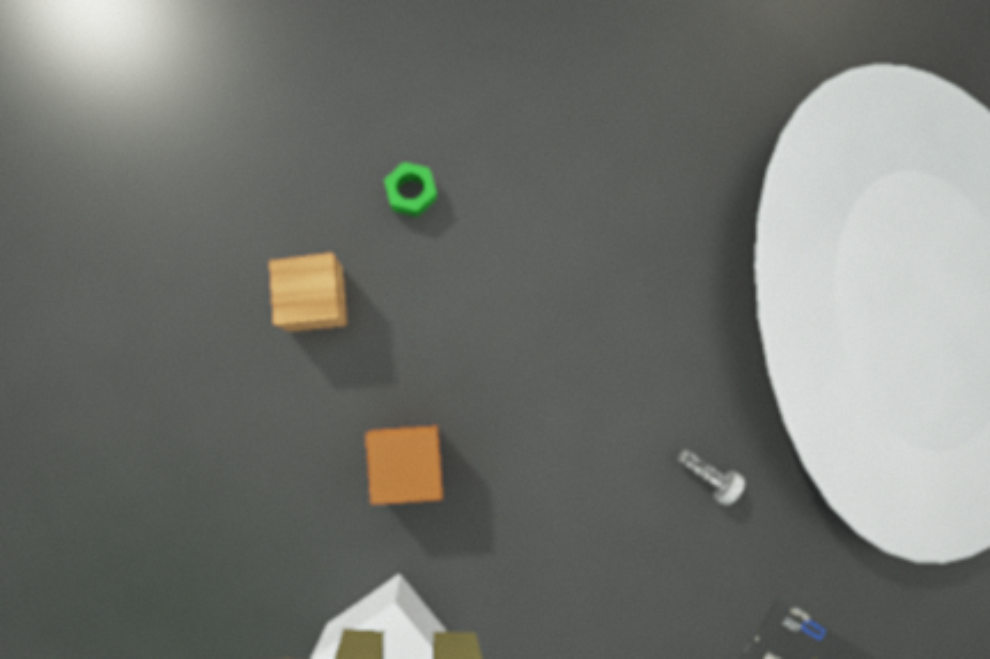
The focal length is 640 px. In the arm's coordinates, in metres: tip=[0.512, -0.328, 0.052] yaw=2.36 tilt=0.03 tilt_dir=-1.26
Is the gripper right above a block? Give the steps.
Block: pixel (403, 464)
Where the gripper would land: (419, 538)
Error right in the picture ≈ -0.007 m
Error up in the picture ≈ 0.034 m
Picture right, in the arm's axes = (cos(yaw), sin(yaw)) = (cos(2.36), sin(2.36)) = (-0.710, 0.704)
Picture up, in the arm's axes = (-sin(yaw), cos(yaw)) = (-0.704, -0.710)
Move = error right × picture right + error up × picture up = -0.007 × (-0.710, 0.704) + 0.034 × (-0.704, -0.710) = (-0.019, -0.029) m
New position = tip + move = (0.512, -0.328) + (-0.019, -0.029) = (0.493, -0.357) m
Distance to move = √((-0.019)² + (-0.029)²) = 0.035 m
Lined up (within 0.02 m)? 0.035 ≥ 0.02, so no
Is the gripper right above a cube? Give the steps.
Cube: pixel (308, 292)
Where the gripper would land: (419, 538)
Error right in the picture ≈ -0.046 m
Error up in the picture ≈ 0.097 m
Picture right, in the arm's axes = (cos(yaw), sin(yaw)) = (cos(2.36), sin(2.36)) = (-0.710, 0.704)
Picture up, in the arm's axes = (-sin(yaw), cos(yaw)) = (-0.704, -0.710)
Move = error right × picture right + error up × picture up = -0.046 × (-0.710, 0.704) + 0.097 × (-0.704, -0.710) = (-0.036, -0.101) m
New position = tip + move = (0.512, -0.328) + (-0.036, -0.101) = (0.476, -0.429) m
Distance to move = √((-0.036)² + (-0.101)²) = 0.107 m
Lined up (within 0.02 m)? 0.107 ≥ 0.02, so no
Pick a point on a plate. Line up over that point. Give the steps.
Plate: pixel (917, 313)
Where the gripper would land: (419, 538)
Error right in the picture ≈ 0.251 m
Error up in the picture ≈ 0.107 m
Picture right, in the arm's axes = (cos(yaw), sin(yaw)) = (cos(2.36), sin(2.36)) = (-0.710, 0.704)
Picture up, in the arm's axes = (-sin(yaw), cos(yaw)) = (-0.704, -0.710)
Move = error right × picture right + error up × picture up = 0.251 × (-0.710, 0.704) + 0.107 × (-0.704, -0.710) = (-0.254, 0.101) m
New position = tip + move = (0.512, -0.328) + (-0.254, 0.101) = (0.258, -0.227) m
Distance to move = √((-0.254)² + 0.101²) = 0.273 m
Lined up before moving (within 0.02 m)? 0.273 ≥ 0.02, so no
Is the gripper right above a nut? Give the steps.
Nut: pixel (400, 180)
Where the gripper would land: (419, 538)
Error right in the picture ≈ -0.013 m
Error up in the picture ≈ 0.151 m
Picture right, in the arm's axes = (cos(yaw), sin(yaw)) = (cos(2.36), sin(2.36)) = (-0.710, 0.704)
Picture up, in the arm's axes = (-sin(yaw), cos(yaw)) = (-0.704, -0.710)
Move = error right × picture right + error up × picture up = -0.013 × (-0.710, 0.704) + 0.151 × (-0.704, -0.710) = (-0.097, -0.116) m
New position = tip + move = (0.512, -0.328) + (-0.097, -0.116) = (0.415, -0.444) m
Distance to move = √((-0.097)² + (-0.116)²) = 0.151 m
Lined up (within 0.02 m)? 0.151 ≥ 0.02, so no
